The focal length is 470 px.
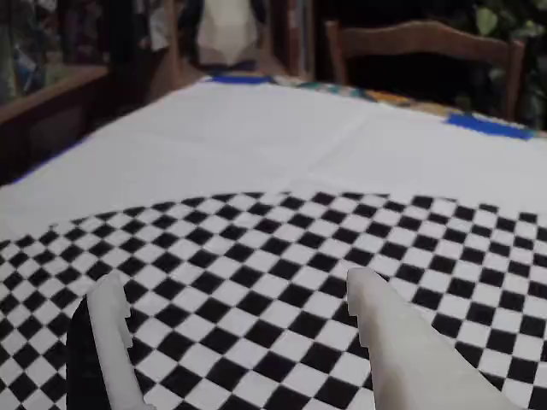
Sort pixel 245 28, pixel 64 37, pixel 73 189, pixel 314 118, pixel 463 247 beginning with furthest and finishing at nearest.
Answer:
pixel 245 28
pixel 64 37
pixel 314 118
pixel 73 189
pixel 463 247

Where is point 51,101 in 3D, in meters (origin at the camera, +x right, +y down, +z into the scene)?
(-0.702, -0.275, 1.076)

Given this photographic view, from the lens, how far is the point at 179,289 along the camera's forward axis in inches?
12.41

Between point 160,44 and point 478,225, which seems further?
point 160,44

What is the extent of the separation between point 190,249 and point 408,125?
32.9 cm

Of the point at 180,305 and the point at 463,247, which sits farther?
the point at 463,247

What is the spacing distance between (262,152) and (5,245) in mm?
295

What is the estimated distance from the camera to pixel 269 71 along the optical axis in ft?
4.315

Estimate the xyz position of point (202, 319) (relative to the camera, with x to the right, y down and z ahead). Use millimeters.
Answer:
(-69, 77, 291)

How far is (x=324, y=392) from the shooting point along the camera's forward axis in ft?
0.796

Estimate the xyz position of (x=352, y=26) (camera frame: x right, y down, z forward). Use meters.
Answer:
(0.115, -0.449, 1.123)

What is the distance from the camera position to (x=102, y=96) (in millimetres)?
1230

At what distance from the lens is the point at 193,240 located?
0.365 m

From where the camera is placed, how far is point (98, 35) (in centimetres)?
87.0

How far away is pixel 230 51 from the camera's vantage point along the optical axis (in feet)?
4.109

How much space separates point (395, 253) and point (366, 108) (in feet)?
0.993

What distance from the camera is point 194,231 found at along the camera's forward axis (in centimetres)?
37.5

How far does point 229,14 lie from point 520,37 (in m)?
0.774

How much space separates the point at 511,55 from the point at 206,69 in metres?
0.880

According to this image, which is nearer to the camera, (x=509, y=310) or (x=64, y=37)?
(x=509, y=310)

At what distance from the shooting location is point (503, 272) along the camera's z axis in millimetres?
325

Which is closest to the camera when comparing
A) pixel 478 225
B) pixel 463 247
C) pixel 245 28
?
pixel 463 247

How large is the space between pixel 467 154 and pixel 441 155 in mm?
33
